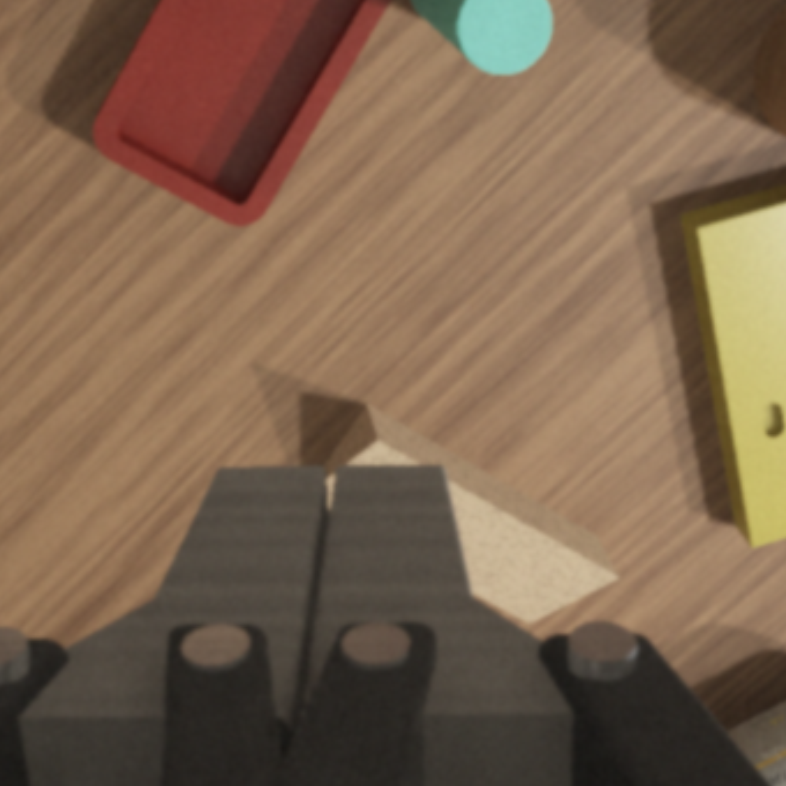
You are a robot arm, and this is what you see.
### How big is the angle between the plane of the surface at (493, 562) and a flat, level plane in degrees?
35 degrees

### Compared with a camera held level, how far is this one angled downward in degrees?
66 degrees

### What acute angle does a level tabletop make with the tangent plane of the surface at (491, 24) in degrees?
0 degrees

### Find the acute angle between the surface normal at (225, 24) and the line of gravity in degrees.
0 degrees

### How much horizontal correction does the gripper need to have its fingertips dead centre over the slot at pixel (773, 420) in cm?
22 cm

